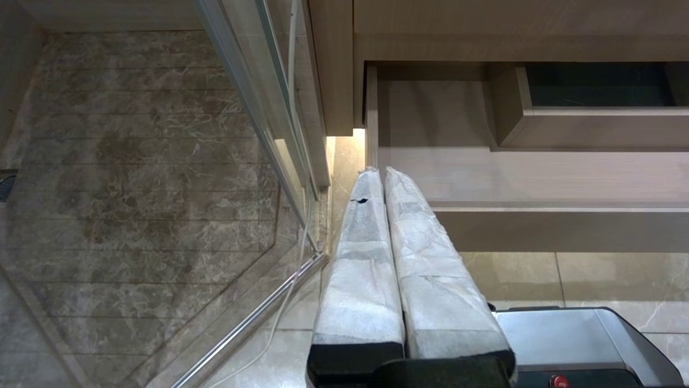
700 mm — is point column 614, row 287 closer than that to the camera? No
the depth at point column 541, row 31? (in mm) 537 mm
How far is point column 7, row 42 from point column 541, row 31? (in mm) 1377 mm
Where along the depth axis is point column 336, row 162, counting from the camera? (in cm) 104.0 cm
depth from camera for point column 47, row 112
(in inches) 43.4 in
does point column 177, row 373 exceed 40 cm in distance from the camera Yes
